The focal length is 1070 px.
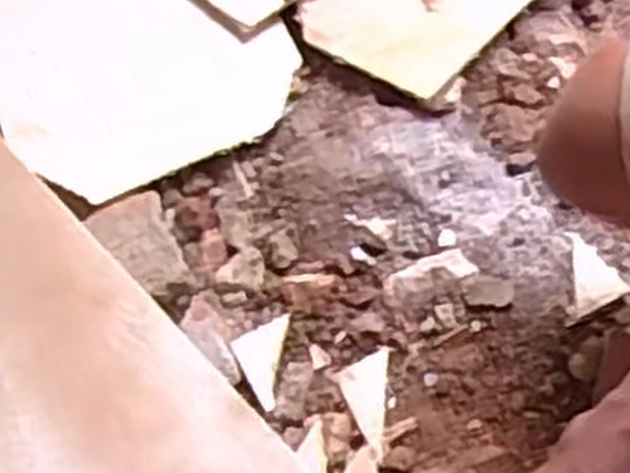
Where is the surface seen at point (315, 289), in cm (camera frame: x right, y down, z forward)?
(0.0, 3.4, 69.7)

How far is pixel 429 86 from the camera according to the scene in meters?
0.757

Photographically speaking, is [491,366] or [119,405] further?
[491,366]

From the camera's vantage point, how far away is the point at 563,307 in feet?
2.181

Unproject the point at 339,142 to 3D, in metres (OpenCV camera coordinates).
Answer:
(0.017, -0.065, 0.746)

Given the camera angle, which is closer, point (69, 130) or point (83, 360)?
point (83, 360)

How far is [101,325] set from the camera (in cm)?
57.8

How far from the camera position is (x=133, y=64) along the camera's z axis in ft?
2.593

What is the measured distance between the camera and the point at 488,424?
0.639 meters

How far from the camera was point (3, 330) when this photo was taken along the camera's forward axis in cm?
58.4

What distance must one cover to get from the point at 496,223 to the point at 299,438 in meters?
0.193

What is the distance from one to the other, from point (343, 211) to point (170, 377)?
212mm

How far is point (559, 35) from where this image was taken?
2.614 ft

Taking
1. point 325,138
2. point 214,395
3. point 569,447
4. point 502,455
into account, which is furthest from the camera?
point 325,138

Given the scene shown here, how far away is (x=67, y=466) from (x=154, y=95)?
1.046 feet

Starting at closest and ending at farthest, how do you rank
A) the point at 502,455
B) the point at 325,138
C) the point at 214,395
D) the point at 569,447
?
the point at 569,447 < the point at 214,395 < the point at 502,455 < the point at 325,138

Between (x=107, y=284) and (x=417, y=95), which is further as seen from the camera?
(x=417, y=95)

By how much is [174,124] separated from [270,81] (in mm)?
76

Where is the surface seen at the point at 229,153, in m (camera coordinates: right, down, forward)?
(-0.060, -0.059, 0.760)

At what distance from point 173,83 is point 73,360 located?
10.94 inches

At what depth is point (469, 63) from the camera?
769 mm

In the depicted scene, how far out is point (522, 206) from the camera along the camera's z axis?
71.6 centimetres

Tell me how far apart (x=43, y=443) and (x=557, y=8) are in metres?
0.502
